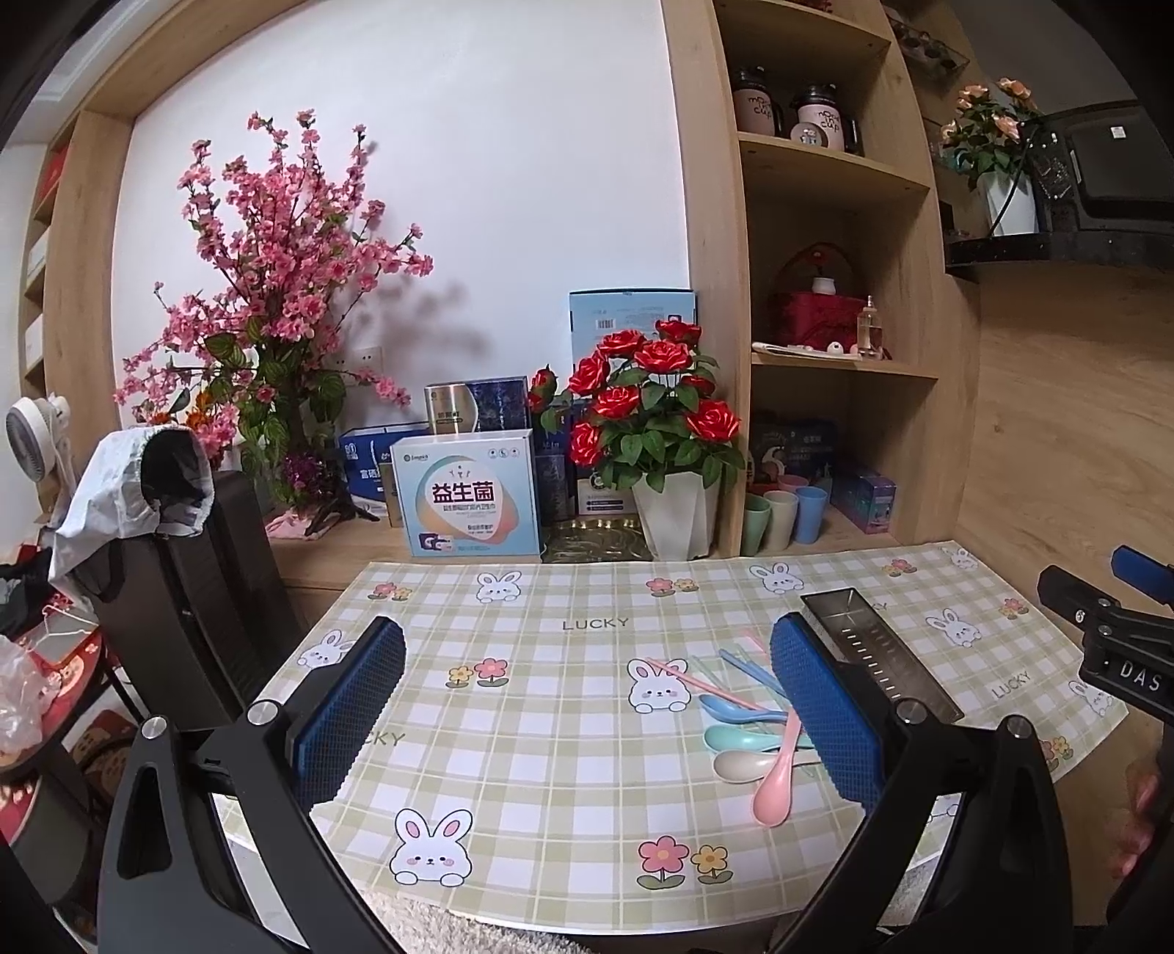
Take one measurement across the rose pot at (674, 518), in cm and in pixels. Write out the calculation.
Actual size ≈ 13.3 cm
Edges: (640, 521), (715, 513)
Size in the image = sqrt((715 - 640)^2 + (521 - 513)^2) = 75 px
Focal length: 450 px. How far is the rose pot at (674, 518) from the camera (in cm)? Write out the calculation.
Depth = focal length * actual size / size in the image = 450 * 13.3 / 75 = 79.8 cm
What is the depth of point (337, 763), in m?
0.071
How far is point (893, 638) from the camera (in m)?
0.453
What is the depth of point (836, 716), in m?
0.073
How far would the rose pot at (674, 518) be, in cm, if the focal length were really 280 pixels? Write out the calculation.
Depth = focal length * actual size / size in the image = 280 * 13.3 / 75 = 49.7 cm
